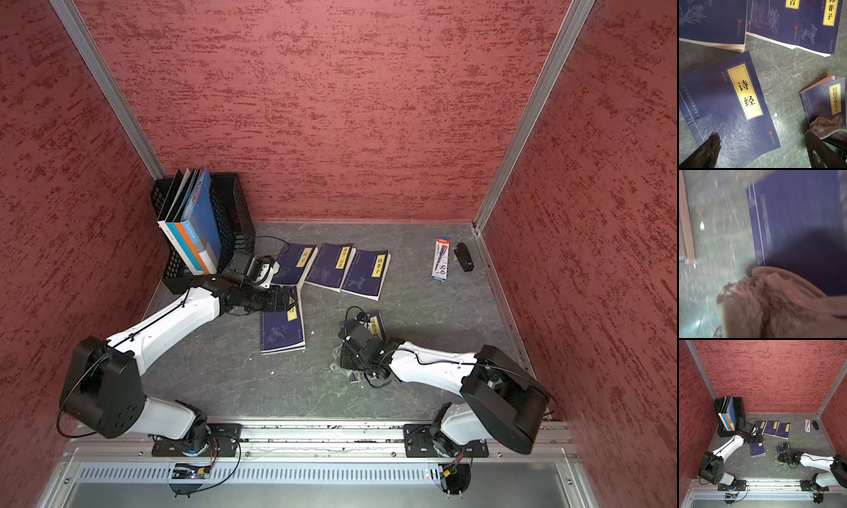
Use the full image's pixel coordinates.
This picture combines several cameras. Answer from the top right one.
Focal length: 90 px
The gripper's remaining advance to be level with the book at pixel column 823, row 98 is 16.8 cm.
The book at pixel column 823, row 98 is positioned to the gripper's right.
